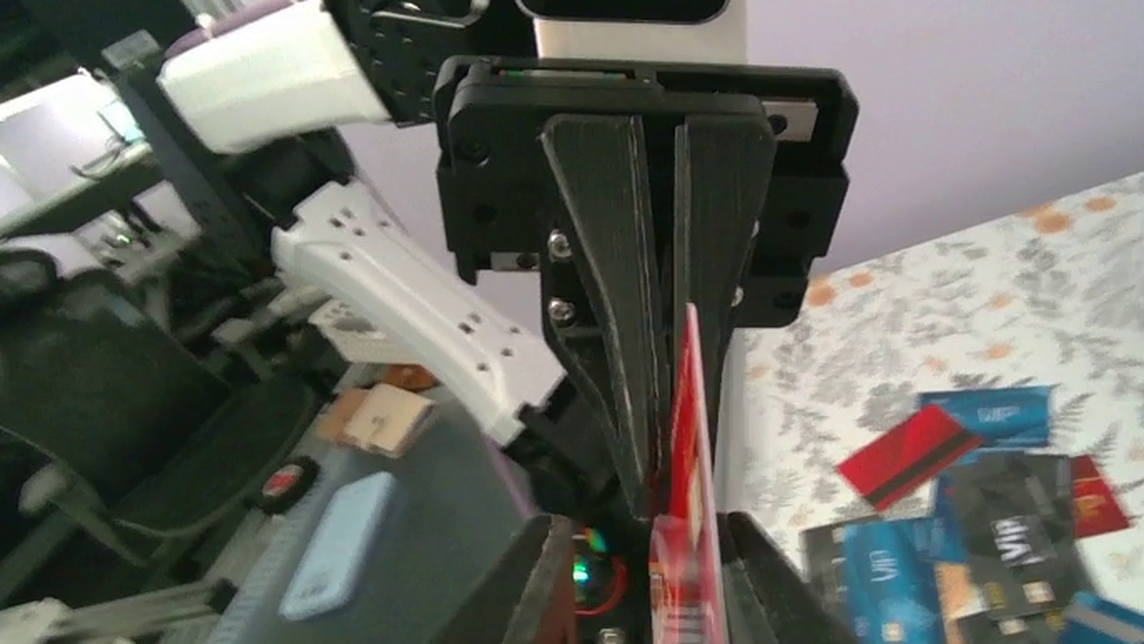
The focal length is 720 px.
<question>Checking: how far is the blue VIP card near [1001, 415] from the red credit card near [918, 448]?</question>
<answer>5.8 centimeters</answer>
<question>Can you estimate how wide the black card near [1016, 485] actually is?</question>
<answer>5.7 centimeters</answer>
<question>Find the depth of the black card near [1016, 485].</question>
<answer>42.6 centimeters</answer>
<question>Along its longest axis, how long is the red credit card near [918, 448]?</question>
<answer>8.3 centimeters</answer>
